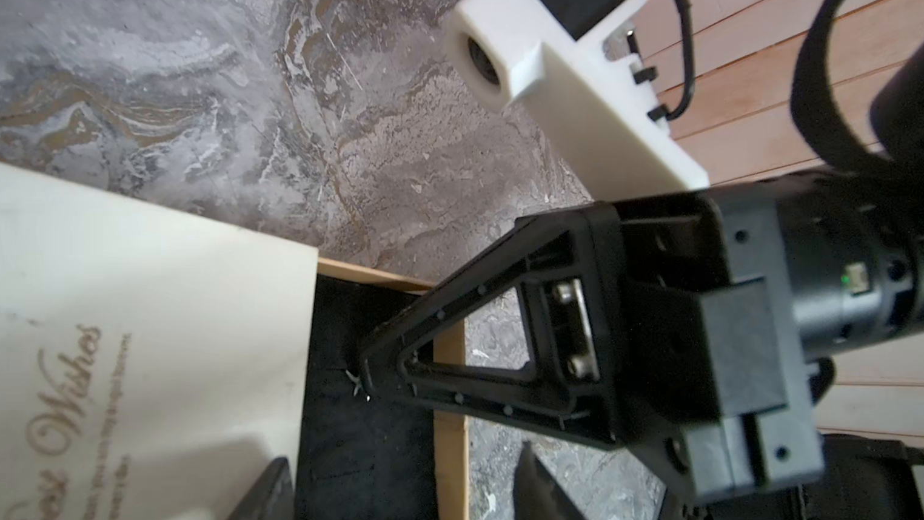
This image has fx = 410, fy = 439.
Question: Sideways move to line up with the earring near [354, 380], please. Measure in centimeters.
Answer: Left: 1.6 centimeters.

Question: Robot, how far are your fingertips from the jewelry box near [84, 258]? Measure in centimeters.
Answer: 8.0 centimeters.

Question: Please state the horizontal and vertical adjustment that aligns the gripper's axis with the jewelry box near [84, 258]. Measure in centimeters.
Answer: Left: 6.3 centimeters, up: 4.9 centimeters.

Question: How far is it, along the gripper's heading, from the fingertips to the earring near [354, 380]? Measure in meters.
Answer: 0.037 meters.

